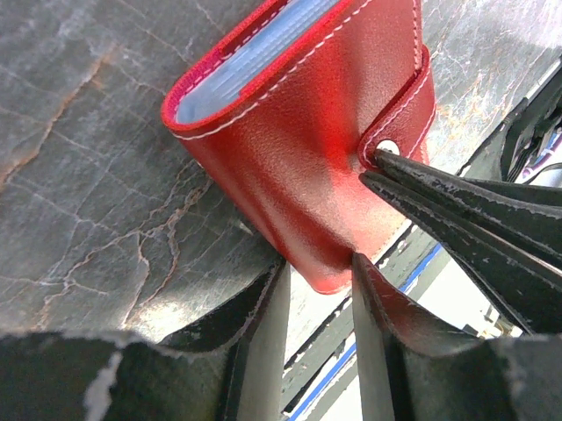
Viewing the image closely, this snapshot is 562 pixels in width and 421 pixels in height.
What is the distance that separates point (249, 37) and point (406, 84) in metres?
0.052

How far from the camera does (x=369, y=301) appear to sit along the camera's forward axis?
9.2 cm

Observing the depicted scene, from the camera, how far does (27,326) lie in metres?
0.094

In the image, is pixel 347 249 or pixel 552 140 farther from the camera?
pixel 552 140

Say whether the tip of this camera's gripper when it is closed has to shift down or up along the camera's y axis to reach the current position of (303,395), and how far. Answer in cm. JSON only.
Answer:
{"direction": "down", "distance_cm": 10.2}

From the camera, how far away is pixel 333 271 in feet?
0.474

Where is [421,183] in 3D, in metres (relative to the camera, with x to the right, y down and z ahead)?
(0.037, -0.007, 0.097)

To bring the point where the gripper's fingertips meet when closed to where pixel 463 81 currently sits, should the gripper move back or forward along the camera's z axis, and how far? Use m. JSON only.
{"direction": "forward", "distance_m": 0.031}

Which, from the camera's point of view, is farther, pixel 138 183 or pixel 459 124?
pixel 459 124

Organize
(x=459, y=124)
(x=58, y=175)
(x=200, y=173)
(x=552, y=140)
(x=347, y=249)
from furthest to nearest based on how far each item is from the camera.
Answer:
(x=552, y=140)
(x=459, y=124)
(x=347, y=249)
(x=200, y=173)
(x=58, y=175)

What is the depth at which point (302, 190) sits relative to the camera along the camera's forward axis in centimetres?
10.7

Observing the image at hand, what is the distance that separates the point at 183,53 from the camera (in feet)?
0.279

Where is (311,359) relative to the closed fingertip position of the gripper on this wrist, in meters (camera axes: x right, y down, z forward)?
(0.003, 0.071, 0.079)

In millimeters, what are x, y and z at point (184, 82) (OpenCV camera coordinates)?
(-20, -28, 84)

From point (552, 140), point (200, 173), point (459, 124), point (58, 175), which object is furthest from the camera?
point (552, 140)

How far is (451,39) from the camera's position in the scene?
0.504ft

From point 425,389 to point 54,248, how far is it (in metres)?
0.081

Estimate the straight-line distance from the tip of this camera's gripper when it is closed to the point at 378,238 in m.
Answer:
0.027

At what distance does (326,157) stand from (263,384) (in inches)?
2.35

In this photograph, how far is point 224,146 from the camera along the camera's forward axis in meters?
0.086

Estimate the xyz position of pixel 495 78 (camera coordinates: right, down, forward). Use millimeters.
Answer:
(124, -76, 206)

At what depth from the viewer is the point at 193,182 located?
0.104m

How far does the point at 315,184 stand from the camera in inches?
4.29

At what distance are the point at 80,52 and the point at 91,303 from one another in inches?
2.44

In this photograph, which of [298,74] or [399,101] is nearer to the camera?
[298,74]

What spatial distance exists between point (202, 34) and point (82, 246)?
5.5 centimetres

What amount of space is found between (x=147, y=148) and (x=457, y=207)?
76 millimetres
